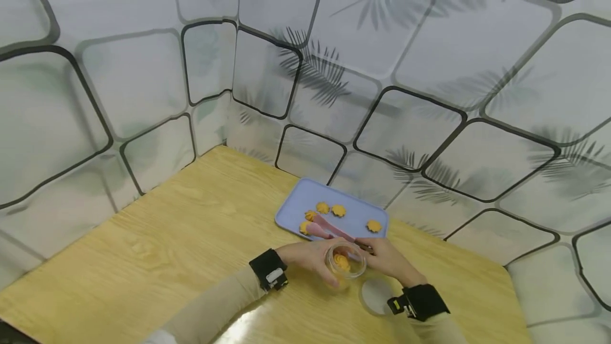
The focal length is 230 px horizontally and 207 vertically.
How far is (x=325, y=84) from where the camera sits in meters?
0.541

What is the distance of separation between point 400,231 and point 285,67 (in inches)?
23.65

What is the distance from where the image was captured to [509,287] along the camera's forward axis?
0.624m

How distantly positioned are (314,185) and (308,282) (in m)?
0.305

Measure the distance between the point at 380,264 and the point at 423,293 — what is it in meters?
0.091

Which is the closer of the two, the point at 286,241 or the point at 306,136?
the point at 286,241

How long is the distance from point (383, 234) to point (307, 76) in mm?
506

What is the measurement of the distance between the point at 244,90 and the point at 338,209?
0.454 meters

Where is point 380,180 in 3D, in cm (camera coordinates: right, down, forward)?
(21.9, 3.0, 65.9)

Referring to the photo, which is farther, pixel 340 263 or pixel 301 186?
pixel 301 186

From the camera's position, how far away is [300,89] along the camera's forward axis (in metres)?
0.568

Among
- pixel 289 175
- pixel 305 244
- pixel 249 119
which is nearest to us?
pixel 305 244

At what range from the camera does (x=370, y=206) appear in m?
0.714

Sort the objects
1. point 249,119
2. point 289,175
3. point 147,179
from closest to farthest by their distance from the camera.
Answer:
point 147,179 → point 249,119 → point 289,175

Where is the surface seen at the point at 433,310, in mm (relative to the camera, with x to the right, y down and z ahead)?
(220, 263, 391)

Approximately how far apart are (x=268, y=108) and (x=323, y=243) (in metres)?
0.408

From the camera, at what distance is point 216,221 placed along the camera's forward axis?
22.00 inches

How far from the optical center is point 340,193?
2.365ft

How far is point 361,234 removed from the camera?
627 millimetres

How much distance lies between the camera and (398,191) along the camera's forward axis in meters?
0.656

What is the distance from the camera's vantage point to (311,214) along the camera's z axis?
0.632 m

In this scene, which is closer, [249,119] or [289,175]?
[249,119]

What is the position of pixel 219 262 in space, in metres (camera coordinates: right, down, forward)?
(-0.183, 0.215, 0.489)
